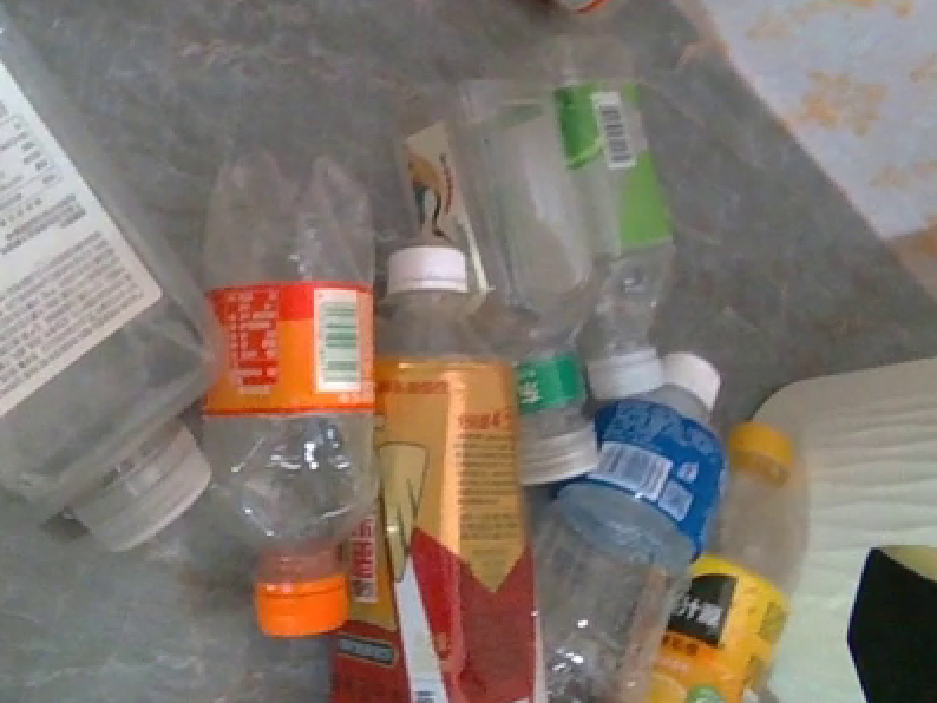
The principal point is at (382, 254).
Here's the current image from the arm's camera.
> What move, in cm along the camera axes (x right, y down, z forward), would bring the gripper's fingertips exactly to the red-and-gold bottle?
(1.8, 7.9, 20.4)
